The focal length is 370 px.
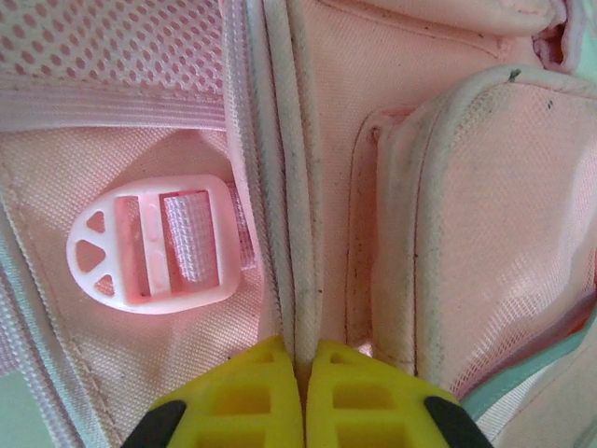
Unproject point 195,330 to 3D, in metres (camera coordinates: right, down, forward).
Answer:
(-0.031, 0.033, 0.109)

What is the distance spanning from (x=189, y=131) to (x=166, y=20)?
3.0 cm

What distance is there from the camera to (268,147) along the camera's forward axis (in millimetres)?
80

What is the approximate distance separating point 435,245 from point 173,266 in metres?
0.069

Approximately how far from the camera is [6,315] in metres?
0.088

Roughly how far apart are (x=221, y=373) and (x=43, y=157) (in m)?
0.069

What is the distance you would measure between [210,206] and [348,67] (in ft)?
0.197

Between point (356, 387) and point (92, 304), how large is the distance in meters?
0.072

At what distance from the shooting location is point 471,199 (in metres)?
0.101

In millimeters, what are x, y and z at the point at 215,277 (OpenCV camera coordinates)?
(-23, 16, 103)

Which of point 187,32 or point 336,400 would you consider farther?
point 187,32

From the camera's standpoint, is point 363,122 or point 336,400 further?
point 363,122

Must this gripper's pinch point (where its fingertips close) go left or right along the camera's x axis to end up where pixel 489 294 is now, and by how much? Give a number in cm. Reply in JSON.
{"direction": "right", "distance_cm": 5.7}

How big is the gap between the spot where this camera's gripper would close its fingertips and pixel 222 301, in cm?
3.3

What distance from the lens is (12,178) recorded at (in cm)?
8.8

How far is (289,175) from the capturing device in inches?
3.17

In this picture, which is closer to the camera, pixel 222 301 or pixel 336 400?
pixel 336 400

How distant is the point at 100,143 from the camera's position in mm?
96

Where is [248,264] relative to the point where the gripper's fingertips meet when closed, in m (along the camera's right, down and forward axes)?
(-0.017, -0.022, 0.019)

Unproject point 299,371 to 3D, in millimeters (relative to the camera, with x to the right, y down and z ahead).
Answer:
(0, 32, 78)

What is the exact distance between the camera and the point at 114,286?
92mm

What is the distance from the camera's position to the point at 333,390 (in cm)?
6.9

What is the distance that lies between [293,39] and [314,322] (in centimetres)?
6.3

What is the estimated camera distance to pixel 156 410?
61mm
